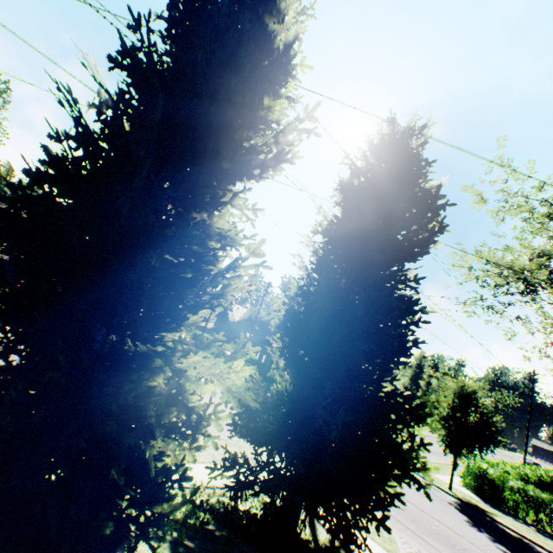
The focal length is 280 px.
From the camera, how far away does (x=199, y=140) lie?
14.4 feet

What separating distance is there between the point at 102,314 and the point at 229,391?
1.97 meters

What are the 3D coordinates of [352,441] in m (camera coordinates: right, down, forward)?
(2.01, 4.38, 7.36)

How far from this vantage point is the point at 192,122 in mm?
4539

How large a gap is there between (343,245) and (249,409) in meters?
4.81

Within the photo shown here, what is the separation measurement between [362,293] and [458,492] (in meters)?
17.3

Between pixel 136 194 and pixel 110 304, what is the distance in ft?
5.13

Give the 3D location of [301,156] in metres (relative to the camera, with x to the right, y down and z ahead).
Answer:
(0.49, -2.36, 5.46)

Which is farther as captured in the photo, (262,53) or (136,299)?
(262,53)

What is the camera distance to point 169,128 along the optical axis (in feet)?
14.4

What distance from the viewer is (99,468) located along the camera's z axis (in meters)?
3.09

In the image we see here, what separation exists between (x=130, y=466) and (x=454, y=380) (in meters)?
19.7

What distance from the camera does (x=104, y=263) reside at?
3.22m

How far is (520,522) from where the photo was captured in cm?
1427

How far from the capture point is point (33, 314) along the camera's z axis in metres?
3.49

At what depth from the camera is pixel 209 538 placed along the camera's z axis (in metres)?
4.99

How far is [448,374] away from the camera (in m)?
74.7

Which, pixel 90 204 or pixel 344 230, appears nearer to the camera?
pixel 90 204

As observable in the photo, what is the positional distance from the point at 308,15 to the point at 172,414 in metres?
8.13

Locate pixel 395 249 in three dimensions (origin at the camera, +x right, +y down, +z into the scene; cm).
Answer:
(341, -78, 794)

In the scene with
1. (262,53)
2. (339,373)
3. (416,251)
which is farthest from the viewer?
(416,251)

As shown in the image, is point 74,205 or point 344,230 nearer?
point 74,205

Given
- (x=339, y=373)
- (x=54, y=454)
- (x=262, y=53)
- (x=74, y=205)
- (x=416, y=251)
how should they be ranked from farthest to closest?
(x=416, y=251)
(x=339, y=373)
(x=262, y=53)
(x=74, y=205)
(x=54, y=454)
